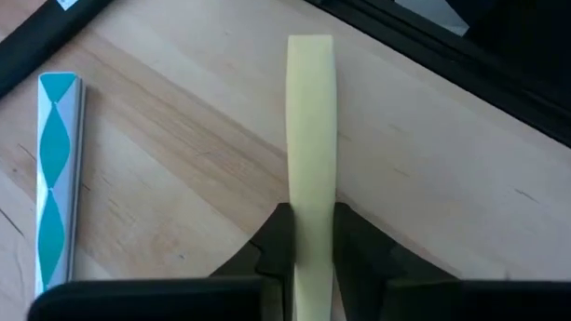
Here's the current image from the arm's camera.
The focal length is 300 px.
how far away is the teal-and-white handle at (57, 180) from the camera in this shot
A rough figure will do.
95 mm
quick q: pixel (320, 179) under 130 mm from the cam? (Y/N)
Y
Camera distance of pixel (564, 66)? A rough figure will do.
95 mm
What is the depth value of the pale yellow flat handle at (310, 134)? A rough figure will do.
87 mm
distance from the teal-and-white handle at (57, 180) to the pale yellow flat handle at (310, 134)? A rough figure will do.
82 mm
In the actual world, pixel (564, 66) is how far from pixel (92, 274)? A rough figure will do.
159 mm
distance from pixel (373, 115) to pixel (199, 100)? A rough figure will do.
56 mm
Depth reading at pixel (292, 153)? A rough figure will do.
88 mm
